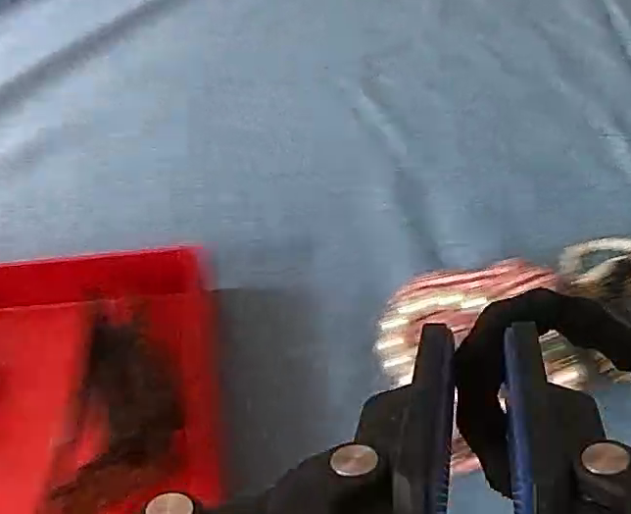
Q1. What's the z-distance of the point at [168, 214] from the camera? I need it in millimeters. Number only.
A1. 302

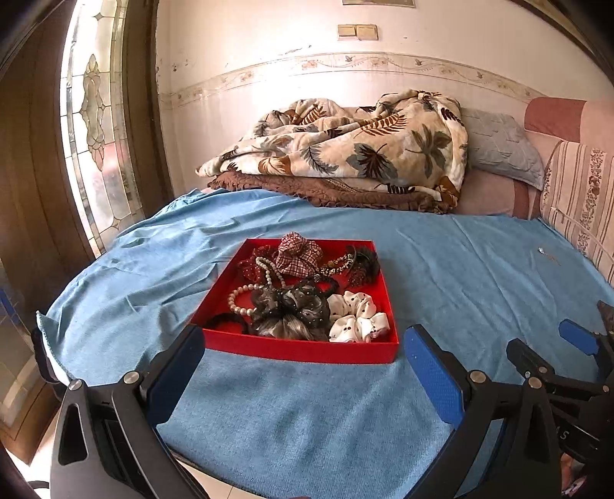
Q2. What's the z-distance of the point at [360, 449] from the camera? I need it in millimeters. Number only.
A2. 151

